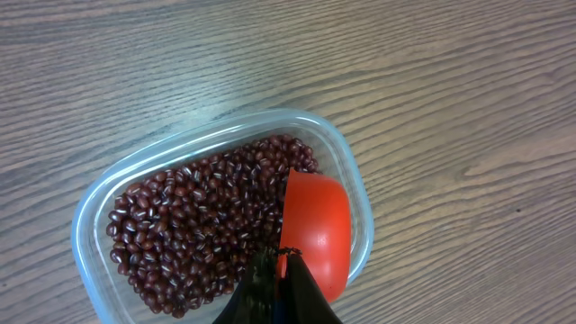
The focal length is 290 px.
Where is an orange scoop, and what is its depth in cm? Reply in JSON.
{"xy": [317, 225], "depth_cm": 12.0}
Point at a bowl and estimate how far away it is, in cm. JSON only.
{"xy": [121, 307], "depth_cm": 15.1}
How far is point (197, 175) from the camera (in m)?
0.184
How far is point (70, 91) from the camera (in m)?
0.206
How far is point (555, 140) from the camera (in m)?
0.308
